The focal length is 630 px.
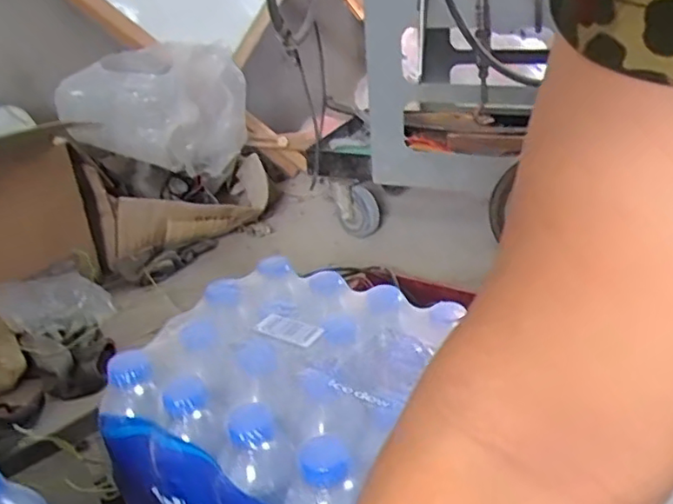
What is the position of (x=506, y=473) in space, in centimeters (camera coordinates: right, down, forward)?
(5.4, 7.0, 20.0)

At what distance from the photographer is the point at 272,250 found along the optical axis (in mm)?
1172

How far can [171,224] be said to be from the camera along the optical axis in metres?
1.096

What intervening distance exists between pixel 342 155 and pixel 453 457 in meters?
0.937

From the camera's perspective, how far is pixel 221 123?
117.1 cm

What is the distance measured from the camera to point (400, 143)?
110.3cm

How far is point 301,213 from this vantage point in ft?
4.233

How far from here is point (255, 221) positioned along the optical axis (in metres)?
1.219

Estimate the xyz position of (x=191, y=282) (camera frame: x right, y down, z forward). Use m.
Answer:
(-0.241, 0.051, 1.054)

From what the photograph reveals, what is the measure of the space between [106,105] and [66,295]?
0.314 meters

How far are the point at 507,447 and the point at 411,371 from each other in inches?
10.54

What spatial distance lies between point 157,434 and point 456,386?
33.4 cm

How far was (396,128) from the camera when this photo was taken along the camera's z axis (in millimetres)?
1143

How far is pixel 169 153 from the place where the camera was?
3.700 ft

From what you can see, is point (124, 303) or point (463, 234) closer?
point (124, 303)

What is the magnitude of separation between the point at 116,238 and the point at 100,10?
39.8 centimetres

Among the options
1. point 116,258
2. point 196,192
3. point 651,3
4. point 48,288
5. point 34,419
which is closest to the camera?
point 651,3

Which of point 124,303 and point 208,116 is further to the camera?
point 208,116

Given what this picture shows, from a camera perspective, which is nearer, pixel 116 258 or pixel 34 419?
pixel 34 419

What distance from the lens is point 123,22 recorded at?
1.118 m

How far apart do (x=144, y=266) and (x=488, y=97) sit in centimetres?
62.9

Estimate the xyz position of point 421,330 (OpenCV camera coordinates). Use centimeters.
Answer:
(6.8, 6.3, 50.4)

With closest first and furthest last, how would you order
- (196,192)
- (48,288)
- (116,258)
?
(48,288), (116,258), (196,192)
